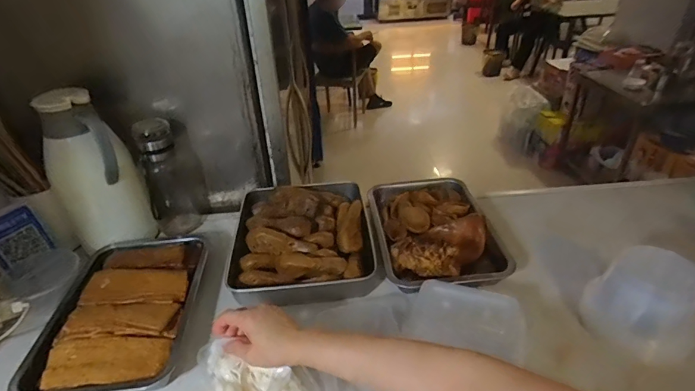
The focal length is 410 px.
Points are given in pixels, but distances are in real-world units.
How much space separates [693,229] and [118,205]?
1.059 metres

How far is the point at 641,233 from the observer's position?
76.6 centimetres

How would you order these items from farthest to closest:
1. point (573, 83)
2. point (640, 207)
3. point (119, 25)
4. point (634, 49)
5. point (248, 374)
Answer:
point (573, 83) → point (634, 49) → point (640, 207) → point (119, 25) → point (248, 374)

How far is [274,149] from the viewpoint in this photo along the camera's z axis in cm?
85.9

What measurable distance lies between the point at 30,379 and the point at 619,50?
2.714 metres

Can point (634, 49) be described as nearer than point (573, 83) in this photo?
Yes

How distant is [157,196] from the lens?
78.9 centimetres

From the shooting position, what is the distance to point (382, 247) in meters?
0.719

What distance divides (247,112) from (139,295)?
0.376 meters

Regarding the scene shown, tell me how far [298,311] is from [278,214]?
8.14 inches

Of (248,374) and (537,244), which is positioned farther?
(537,244)

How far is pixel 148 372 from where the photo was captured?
0.555m

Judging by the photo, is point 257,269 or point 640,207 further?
point 640,207

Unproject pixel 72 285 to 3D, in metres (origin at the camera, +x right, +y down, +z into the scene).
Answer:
(-0.459, 0.150, 0.692)

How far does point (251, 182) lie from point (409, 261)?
15.22 inches

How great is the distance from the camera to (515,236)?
79.1 cm

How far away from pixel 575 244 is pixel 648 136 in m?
1.687

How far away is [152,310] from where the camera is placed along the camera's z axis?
60.8cm

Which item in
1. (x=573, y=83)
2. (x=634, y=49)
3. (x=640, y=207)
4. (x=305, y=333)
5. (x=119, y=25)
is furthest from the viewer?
(x=573, y=83)

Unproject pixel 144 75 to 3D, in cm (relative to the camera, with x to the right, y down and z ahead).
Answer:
(-39.6, -23.3, 80.6)

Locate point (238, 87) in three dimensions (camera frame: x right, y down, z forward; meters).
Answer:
(-0.203, -0.202, 0.775)

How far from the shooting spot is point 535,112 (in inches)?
100.14

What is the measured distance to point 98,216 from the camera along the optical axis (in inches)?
29.60
